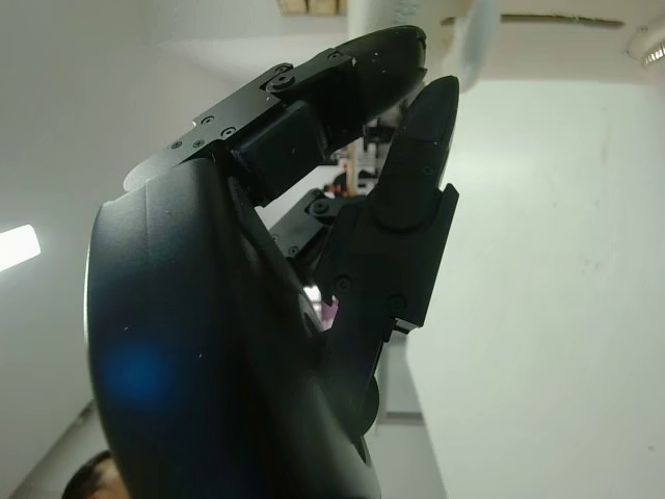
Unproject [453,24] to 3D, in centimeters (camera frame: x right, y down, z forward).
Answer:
(4.8, -8.0, 11.3)

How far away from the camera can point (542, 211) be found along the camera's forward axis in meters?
0.269

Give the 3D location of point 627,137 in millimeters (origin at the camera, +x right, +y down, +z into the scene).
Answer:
(188, -64, 187)

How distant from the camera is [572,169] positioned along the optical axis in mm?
234

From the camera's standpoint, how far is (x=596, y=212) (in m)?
0.213

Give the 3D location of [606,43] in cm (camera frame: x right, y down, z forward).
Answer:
(11.4, -8.0, 12.0)

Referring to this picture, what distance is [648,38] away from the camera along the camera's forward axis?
11.0 centimetres

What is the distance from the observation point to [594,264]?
0.710 ft

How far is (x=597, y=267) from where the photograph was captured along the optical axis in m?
0.214

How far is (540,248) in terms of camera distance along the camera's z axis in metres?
0.274

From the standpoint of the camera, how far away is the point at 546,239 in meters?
0.265

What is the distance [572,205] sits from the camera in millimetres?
235
